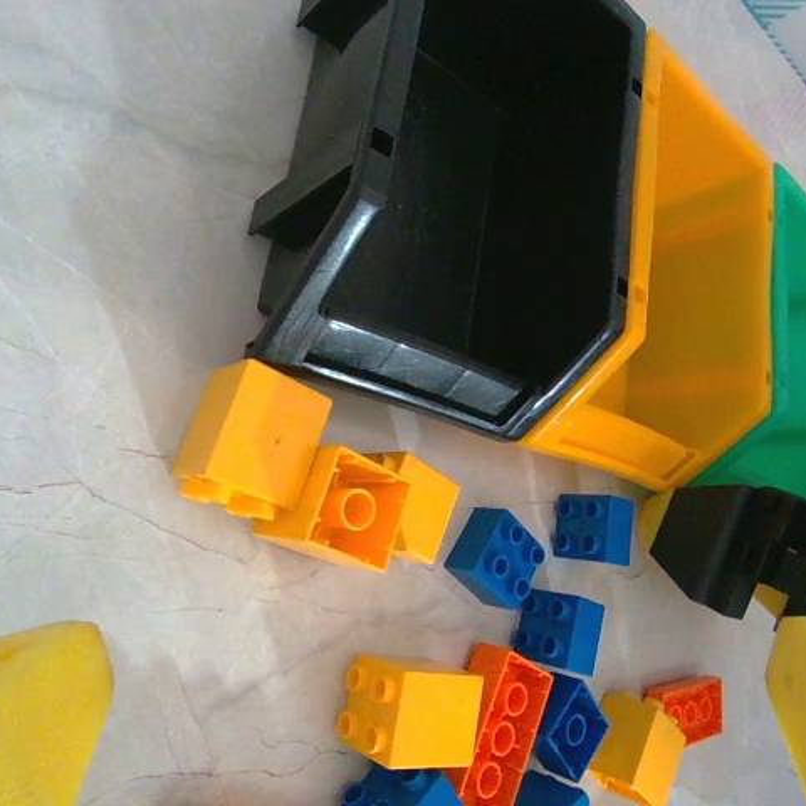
gripper lateral delta to the yellow-orange bin seen at 679,390 (cm; use signs: + is right): 13.1
tool tip to the yellow brick seen at 410,717 along axis (cm): 8.8
fingertip distance (the black bin seen at 447,222) (cm): 23.6
sideways and up-down fingertip shift to the yellow brick seen at 410,717 (cm; use signs: + is right and up): [-0.8, -12.3]
end effector approach offset of the yellow-orange bin seen at 679,390 (cm): 24.9
end effector advance needed to reach the blue brick seen at 496,558 (cm): 14.6
